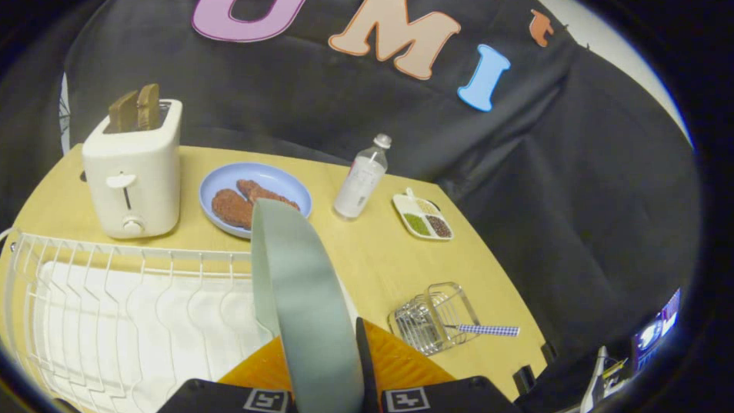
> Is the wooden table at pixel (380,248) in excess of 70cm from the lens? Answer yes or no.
no
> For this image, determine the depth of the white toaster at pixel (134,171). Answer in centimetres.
18.5cm
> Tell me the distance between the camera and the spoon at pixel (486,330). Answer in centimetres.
25.4cm
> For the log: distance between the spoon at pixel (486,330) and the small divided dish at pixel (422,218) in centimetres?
39.8cm
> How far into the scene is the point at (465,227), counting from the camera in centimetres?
75.6cm
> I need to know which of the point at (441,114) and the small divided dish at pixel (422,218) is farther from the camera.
the point at (441,114)
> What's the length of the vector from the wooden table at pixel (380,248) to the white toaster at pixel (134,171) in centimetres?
43.4cm
